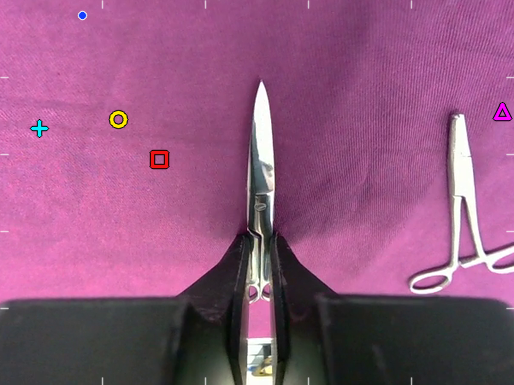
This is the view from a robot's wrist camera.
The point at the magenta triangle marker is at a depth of 10.1 cm.
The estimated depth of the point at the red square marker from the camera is 10.3 cm.
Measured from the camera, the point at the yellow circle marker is 9.1 cm away.
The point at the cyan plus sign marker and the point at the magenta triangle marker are 13.4 cm apart.
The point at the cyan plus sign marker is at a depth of 9.1 cm.
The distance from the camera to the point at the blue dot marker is 7.1 cm.
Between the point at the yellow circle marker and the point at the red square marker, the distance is 1.7 cm.
